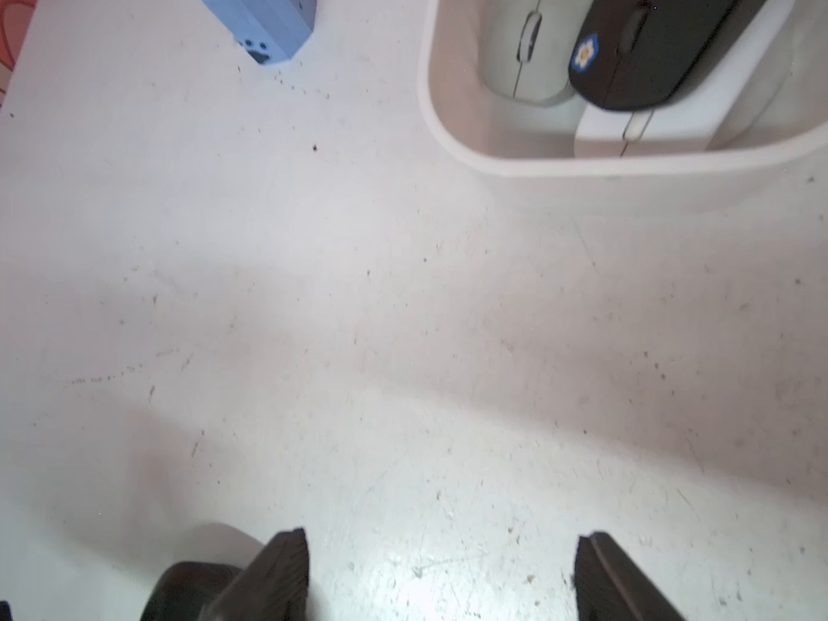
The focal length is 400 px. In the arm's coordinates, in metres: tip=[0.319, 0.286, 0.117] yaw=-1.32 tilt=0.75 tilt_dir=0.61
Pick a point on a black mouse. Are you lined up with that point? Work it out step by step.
Black mouse: at (659, 35)
Where the gripper would land if lowered straight down: (522, 490)
Offset right in the picture ≈ 0.068 m
Offset up in the picture ≈ 0.168 m
Picture right, in the arm's axes = (cos(yaw), sin(yaw)) = (cos(-1.32), sin(-1.32)) = (0.248, -0.969)
Picture up, in the arm's axes = (-sin(yaw), cos(yaw)) = (0.969, 0.248)
Move = offset right × picture right + offset up × picture up = 0.068 × (0.248, -0.969) + 0.168 × (0.969, 0.248) = (0.180, -0.024) m
Target = tip + move = (0.319, 0.286) + (0.180, -0.024) = (0.499, 0.262) m
Distance to move = √(0.180² + (-0.024)²) = 0.182 m
Lined up (within 0.02 m)? 0.182 ≥ 0.02, so no
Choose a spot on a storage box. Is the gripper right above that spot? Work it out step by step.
Storage box: at (610, 167)
Where the gripper would land if lowered straight down: (522, 490)
Offset right in the picture ≈ 0.045 m
Offset up in the picture ≈ 0.113 m
Picture right, in the arm's axes = (cos(yaw), sin(yaw)) = (cos(-1.32), sin(-1.32)) = (0.248, -0.969)
Picture up, in the arm's axes = (-sin(yaw), cos(yaw)) = (0.969, 0.248)
Move = offset right × picture right + offset up × picture up = 0.045 × (0.248, -0.969) + 0.113 × (0.969, 0.248) = (0.121, -0.016) m
Target = tip + move = (0.319, 0.286) + (0.121, -0.016) = (0.440, 0.270) m
Distance to move = √(0.121² + (-0.016)²) = 0.122 m
Lined up (within 0.02 m)? 0.122 ≥ 0.02, so no
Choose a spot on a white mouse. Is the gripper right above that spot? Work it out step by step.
White mouse: at (685, 124)
Where the gripper would land if lowered straight down: (522, 490)
Offset right in the picture ≈ 0.079 m
Offset up in the picture ≈ 0.146 m
Picture right, in the arm's axes = (cos(yaw), sin(yaw)) = (cos(-1.32), sin(-1.32)) = (0.248, -0.969)
Picture up, in the arm's axes = (-sin(yaw), cos(yaw)) = (0.969, 0.248)
Move = offset right × picture right + offset up × picture up = 0.079 × (0.248, -0.969) + 0.146 × (0.969, 0.248) = (0.161, -0.040) m
Target = tip + move = (0.319, 0.286) + (0.161, -0.040) = (0.480, 0.246) m
Distance to move = √(0.161² + (-0.040)²) = 0.166 m
Lined up (within 0.02 m)? 0.166 ≥ 0.02, so no
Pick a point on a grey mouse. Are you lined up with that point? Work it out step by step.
Grey mouse: at (529, 42)
Where the gripper would land if lowered straight down: (522, 490)
Offset right in the picture ≈ 0.015 m
Offset up in the picture ≈ 0.205 m
Picture right, in the arm's axes = (cos(yaw), sin(yaw)) = (cos(-1.32), sin(-1.32)) = (0.248, -0.969)
Picture up, in the arm's axes = (-sin(yaw), cos(yaw)) = (0.969, 0.248)
Move = offset right × picture right + offset up × picture up = 0.015 × (0.248, -0.969) + 0.205 × (0.969, 0.248) = (0.202, 0.036) m
Target = tip + move = (0.319, 0.286) + (0.202, 0.036) = (0.521, 0.322) m
Distance to move = √(0.202² + 0.036²) = 0.205 m
Lined up (within 0.02 m)? 0.205 ≥ 0.02, so no
